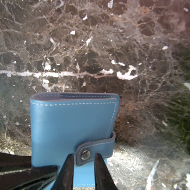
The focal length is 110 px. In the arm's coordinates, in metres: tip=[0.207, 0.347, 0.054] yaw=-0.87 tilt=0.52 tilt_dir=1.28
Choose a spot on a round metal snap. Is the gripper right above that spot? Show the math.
Round metal snap: at (85, 154)
Spot straight below the gripper: (83, 156)
Error right in the picture ≈ 0.001 m
Error up in the picture ≈ 0.001 m
Picture right, in the arm's axes = (cos(yaw), sin(yaw)) = (cos(-0.87), sin(-0.87)) = (0.645, -0.764)
Picture up, in the arm's axes = (-sin(yaw), cos(yaw)) = (0.764, 0.645)
Move = error right × picture right + error up × picture up = 0.001 × (0.645, -0.764) + 0.001 × (0.764, 0.645) = (0.001, 0.000) m
Target = tip + move = (0.207, 0.347) + (0.001, 0.000) = (0.208, 0.347) m
Length of the move = √(0.001² + 0.000²) = 0.001 m
Lined up (within 0.02 m)? 0.001 < 0.02, so yes
